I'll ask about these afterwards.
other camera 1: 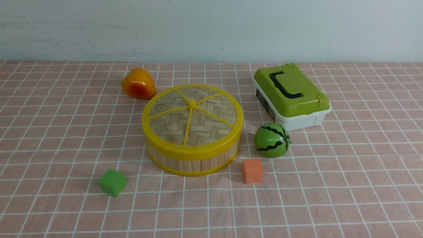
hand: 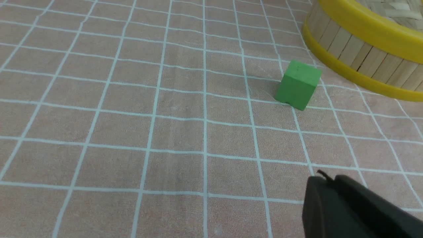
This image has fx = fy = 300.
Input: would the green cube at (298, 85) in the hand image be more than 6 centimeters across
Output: No
